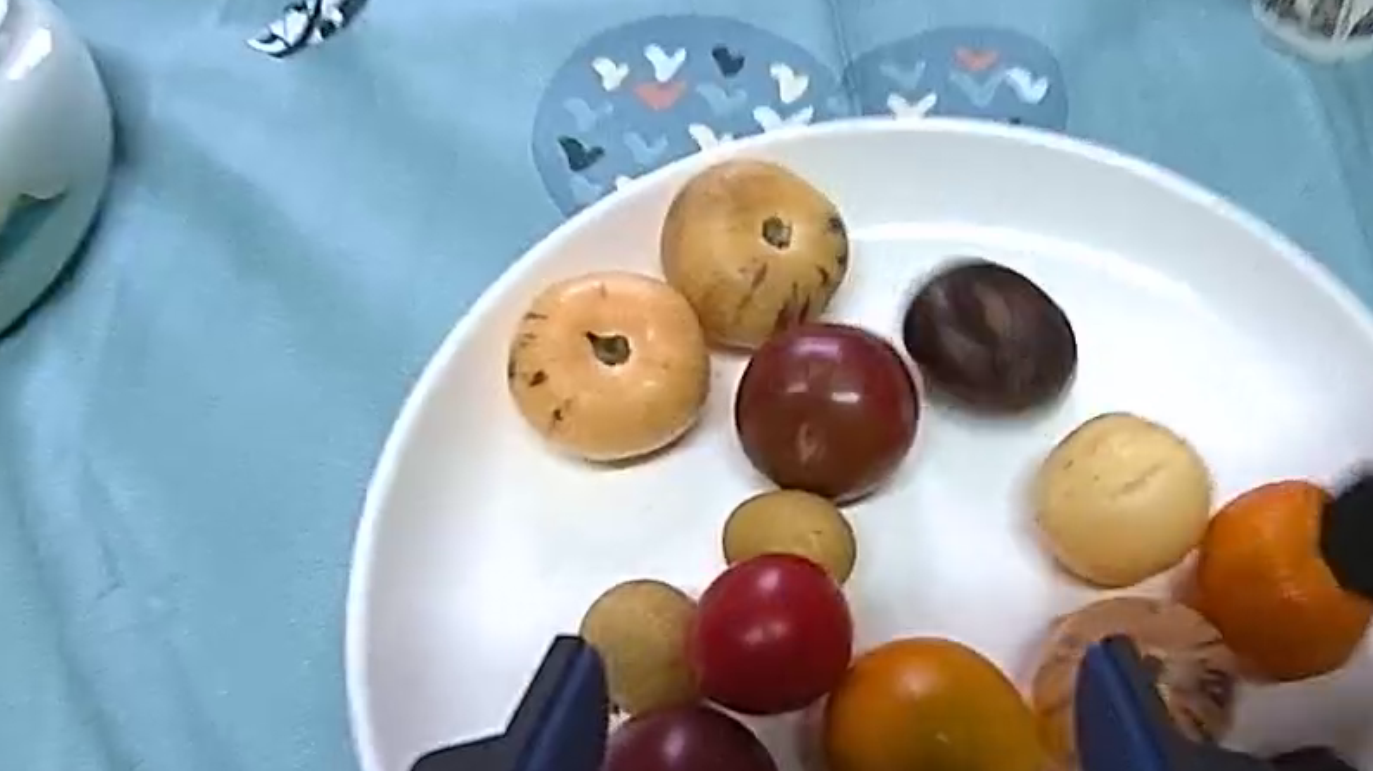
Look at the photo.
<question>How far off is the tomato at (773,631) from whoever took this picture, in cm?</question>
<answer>18.9cm</answer>
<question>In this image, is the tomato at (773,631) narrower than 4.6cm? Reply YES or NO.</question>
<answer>YES</answer>
